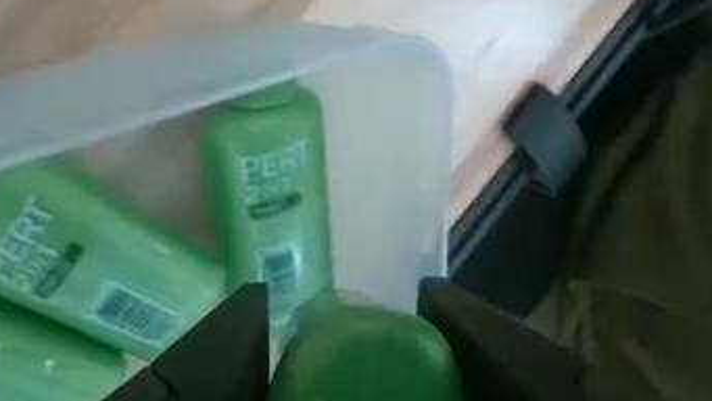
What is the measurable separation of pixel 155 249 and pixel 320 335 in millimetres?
110

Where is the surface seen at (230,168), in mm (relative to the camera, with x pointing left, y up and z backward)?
(35, 9, -185)

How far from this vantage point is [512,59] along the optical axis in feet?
0.939

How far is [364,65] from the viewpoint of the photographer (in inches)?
9.40

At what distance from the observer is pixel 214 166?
186mm

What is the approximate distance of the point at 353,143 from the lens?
250 mm

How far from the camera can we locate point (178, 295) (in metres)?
0.186

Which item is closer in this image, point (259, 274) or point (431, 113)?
point (259, 274)

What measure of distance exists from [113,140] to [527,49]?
0.178 meters

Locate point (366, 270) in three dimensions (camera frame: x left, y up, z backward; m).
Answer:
(-0.004, -0.029, -0.284)

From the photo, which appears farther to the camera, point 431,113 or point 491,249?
point 491,249

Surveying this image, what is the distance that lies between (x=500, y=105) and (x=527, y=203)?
0.061 metres

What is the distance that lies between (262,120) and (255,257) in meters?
0.040

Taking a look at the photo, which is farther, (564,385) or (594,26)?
(594,26)

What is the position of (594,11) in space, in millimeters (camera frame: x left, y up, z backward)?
(-103, 83, -306)

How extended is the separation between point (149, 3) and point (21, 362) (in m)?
0.101

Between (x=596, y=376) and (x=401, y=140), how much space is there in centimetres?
19.5

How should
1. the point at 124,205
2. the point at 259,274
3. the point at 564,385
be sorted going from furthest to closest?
the point at 259,274 → the point at 124,205 → the point at 564,385

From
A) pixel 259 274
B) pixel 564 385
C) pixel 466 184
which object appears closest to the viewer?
pixel 564 385

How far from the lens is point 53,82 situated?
16.7cm

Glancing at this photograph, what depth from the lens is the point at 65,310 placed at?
0.166 metres

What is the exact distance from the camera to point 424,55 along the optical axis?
25.5 cm

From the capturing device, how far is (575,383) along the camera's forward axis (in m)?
0.073
